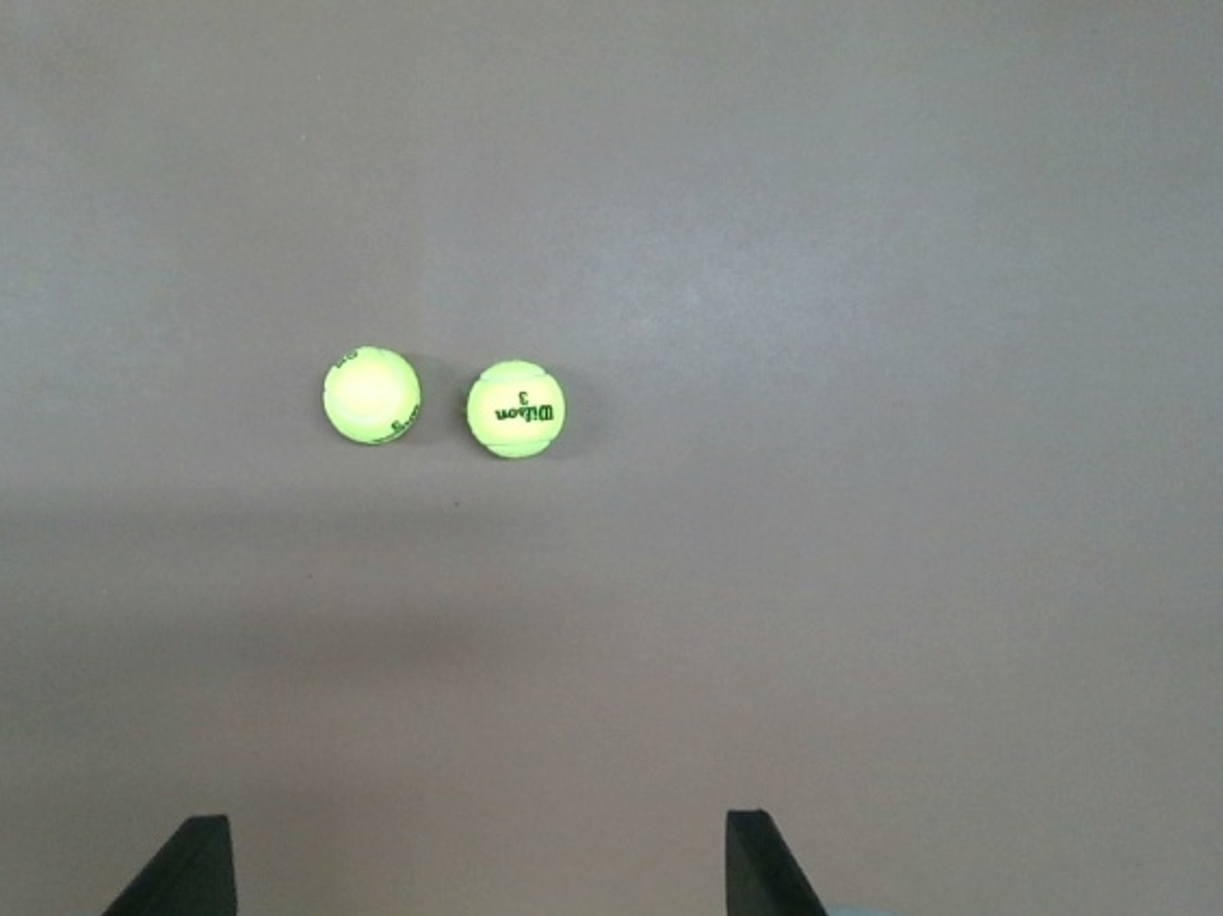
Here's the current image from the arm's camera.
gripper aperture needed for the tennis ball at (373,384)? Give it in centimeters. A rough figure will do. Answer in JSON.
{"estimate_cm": 6}
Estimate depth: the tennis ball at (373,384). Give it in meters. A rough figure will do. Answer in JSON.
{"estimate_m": 0.57}
